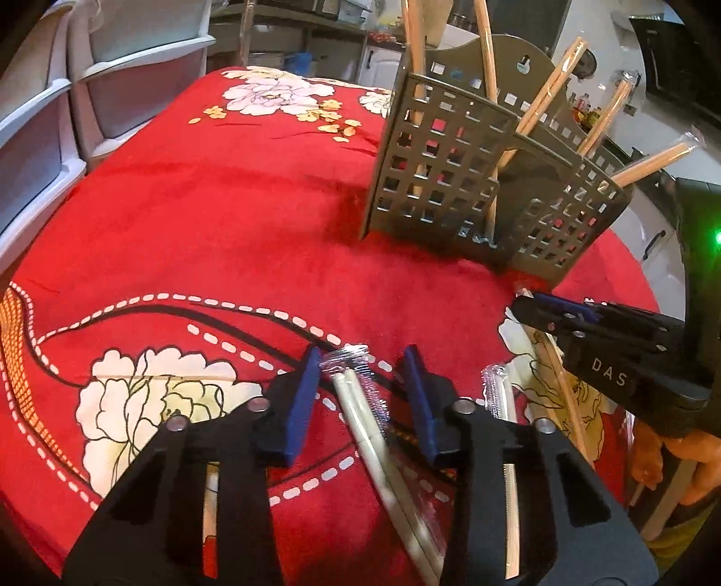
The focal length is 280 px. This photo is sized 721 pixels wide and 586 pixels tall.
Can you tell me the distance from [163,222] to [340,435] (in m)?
0.162

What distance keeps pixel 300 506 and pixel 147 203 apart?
0.205 meters

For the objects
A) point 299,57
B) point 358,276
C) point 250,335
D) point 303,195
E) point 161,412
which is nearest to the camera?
point 161,412

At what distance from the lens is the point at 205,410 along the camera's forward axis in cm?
9.2

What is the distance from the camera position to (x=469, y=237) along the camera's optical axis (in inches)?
6.85

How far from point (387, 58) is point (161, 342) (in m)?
1.794

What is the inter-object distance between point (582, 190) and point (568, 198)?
0.013m

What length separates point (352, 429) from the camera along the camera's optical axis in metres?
0.102

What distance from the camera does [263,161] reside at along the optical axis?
0.667ft

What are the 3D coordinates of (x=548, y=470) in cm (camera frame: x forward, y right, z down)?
(4.5, 4.6, 4.4)

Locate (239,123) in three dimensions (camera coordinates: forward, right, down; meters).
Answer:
(0.253, -0.136, -0.186)

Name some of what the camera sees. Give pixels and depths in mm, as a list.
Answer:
- caddy (455,180): 144 mm
- red floral tabletop (203,217): 152 mm

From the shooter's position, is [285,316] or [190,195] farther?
[190,195]

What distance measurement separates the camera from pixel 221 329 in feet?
0.376

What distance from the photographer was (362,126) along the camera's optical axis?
11.60 inches

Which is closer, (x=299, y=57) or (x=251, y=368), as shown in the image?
(x=251, y=368)

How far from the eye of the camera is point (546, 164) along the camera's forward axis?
0.124 m

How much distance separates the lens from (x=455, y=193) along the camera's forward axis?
150 mm
